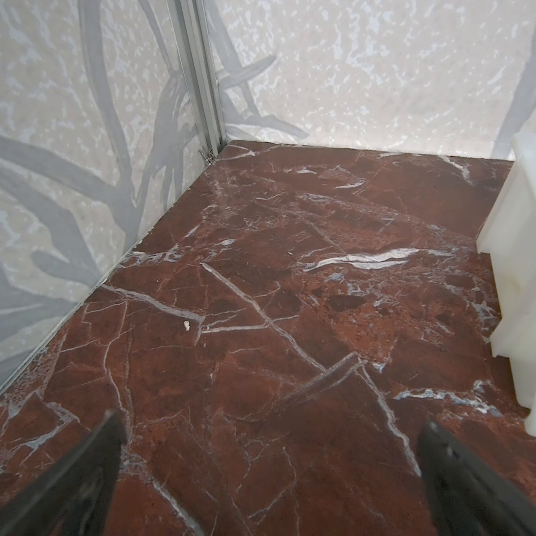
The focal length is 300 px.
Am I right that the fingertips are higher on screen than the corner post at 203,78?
No
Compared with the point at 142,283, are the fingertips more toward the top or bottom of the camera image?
Bottom
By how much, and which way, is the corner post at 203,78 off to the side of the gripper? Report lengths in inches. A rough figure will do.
Left by 3 inches
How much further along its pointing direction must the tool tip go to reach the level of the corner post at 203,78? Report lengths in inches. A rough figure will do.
16 inches
